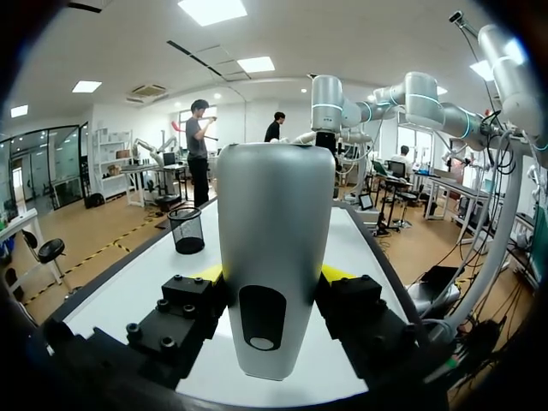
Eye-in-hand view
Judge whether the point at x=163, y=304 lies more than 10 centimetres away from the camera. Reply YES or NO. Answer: NO
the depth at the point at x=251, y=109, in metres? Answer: The depth is 5.038 metres.
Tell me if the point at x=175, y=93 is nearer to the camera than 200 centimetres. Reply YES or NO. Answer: NO
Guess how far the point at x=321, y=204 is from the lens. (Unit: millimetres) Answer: Close to 77 millimetres.
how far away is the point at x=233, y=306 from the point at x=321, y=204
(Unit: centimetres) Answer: I'd say 7.5 centimetres.
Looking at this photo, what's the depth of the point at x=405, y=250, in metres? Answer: Estimated at 1.644 metres.
